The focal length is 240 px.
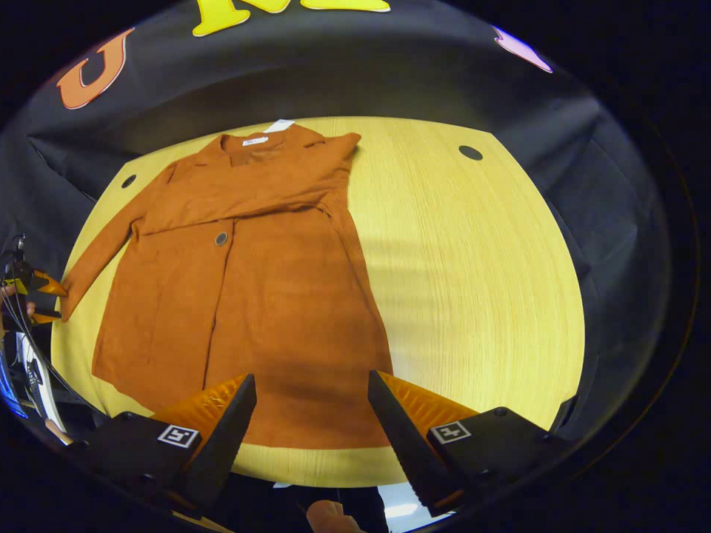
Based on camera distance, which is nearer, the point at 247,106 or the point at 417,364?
the point at 417,364

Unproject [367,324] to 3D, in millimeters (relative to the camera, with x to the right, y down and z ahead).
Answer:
(15, 70, 249)

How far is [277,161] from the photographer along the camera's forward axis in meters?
0.358

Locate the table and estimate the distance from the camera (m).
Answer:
(489, 282), 0.285 m

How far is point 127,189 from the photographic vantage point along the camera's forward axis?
0.375 meters

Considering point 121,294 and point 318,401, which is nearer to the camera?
point 318,401

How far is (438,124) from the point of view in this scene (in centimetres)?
47.8

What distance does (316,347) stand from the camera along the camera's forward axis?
236mm

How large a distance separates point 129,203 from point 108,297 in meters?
0.256

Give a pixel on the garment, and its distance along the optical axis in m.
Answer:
[251,296], 0.256 m

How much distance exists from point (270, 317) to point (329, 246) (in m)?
0.118

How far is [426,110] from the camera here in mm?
440

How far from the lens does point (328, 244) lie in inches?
11.34

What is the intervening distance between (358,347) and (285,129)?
0.509m

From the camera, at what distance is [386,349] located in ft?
0.786

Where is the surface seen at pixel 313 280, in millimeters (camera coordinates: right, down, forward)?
(-47, 19, 268)

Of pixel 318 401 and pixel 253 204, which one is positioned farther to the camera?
pixel 253 204

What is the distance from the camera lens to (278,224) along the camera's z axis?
305 millimetres

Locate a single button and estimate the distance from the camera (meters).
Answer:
[221,237], 0.285 meters

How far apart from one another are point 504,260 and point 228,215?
1.333 ft
